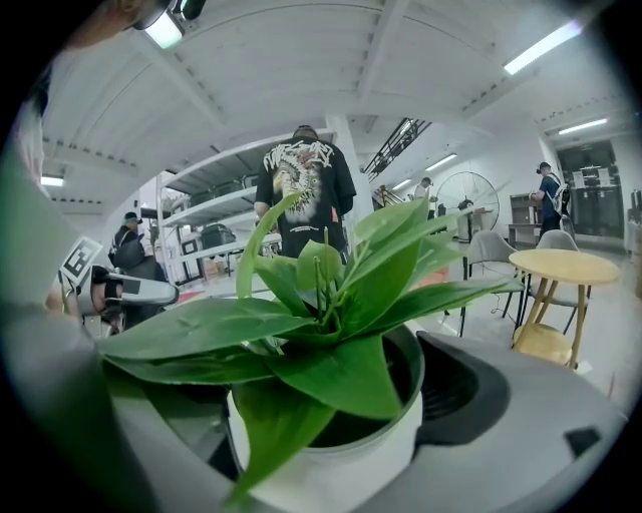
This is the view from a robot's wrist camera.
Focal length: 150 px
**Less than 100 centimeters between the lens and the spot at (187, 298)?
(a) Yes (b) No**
a

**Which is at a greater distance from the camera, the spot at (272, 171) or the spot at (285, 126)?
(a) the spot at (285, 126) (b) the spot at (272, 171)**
a

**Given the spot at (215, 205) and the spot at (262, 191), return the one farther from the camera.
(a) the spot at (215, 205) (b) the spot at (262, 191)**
a

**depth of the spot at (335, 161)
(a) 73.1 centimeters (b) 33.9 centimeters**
a

